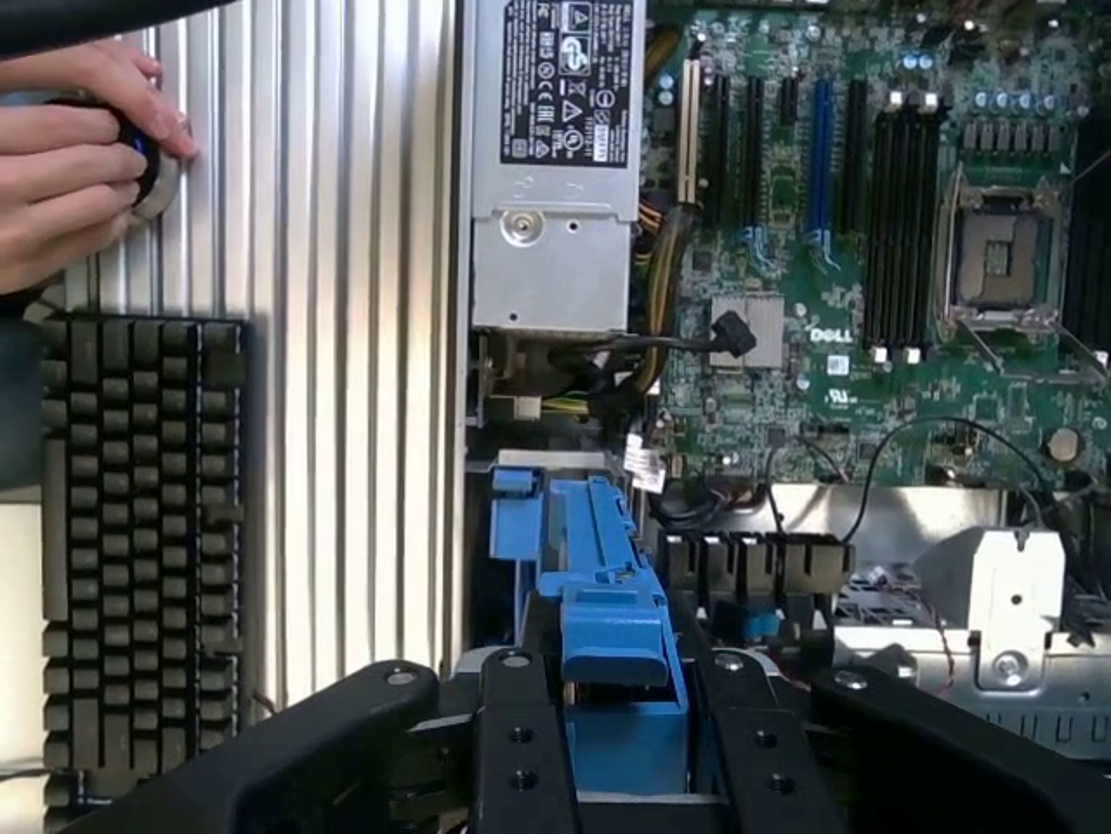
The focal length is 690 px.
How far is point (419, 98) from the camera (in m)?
0.436
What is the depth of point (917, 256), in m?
0.420
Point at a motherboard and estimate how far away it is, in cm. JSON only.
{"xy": [905, 233], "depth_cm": 41.8}
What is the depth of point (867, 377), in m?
0.429
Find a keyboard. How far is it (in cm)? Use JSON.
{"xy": [144, 398], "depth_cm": 41.8}
